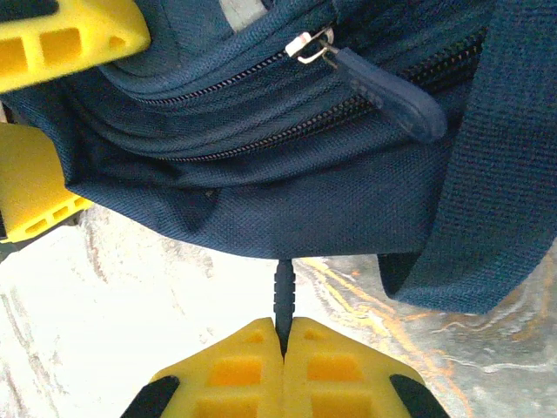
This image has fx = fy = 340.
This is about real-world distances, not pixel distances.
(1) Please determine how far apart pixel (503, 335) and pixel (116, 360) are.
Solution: around 193 millimetres
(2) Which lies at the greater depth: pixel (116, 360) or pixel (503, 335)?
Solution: pixel (116, 360)
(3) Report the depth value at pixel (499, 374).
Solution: around 110 millimetres
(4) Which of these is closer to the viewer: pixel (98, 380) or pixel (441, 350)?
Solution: pixel (441, 350)
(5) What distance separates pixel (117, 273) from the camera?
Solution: around 190 millimetres
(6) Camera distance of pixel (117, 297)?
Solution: around 192 millimetres
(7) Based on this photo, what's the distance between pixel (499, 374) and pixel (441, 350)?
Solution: around 18 millimetres
